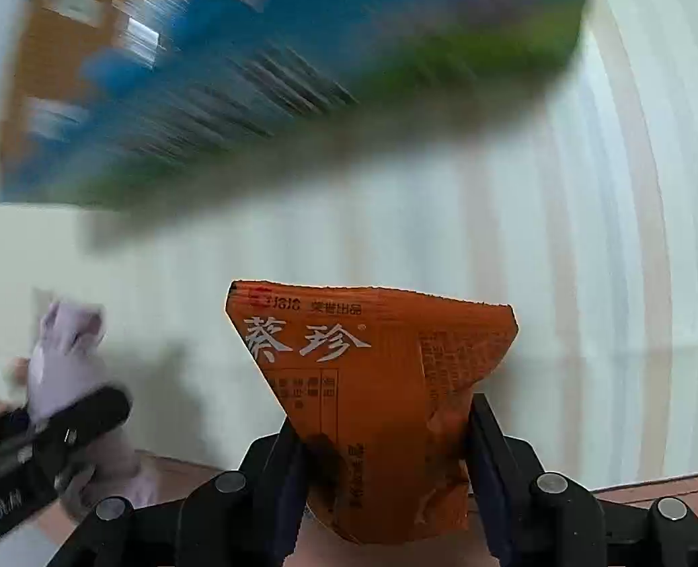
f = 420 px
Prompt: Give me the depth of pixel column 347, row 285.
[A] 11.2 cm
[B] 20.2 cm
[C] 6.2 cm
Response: B

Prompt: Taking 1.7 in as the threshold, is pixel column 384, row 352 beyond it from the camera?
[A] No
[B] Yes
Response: B

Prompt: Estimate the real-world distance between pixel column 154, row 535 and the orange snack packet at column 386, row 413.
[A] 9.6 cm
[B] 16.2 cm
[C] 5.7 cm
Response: C

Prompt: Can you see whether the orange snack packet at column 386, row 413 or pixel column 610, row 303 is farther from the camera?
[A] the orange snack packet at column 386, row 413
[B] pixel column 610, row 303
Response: B

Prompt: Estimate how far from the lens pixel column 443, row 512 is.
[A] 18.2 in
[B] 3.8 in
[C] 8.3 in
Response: B

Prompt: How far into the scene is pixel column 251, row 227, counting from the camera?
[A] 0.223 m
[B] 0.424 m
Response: A

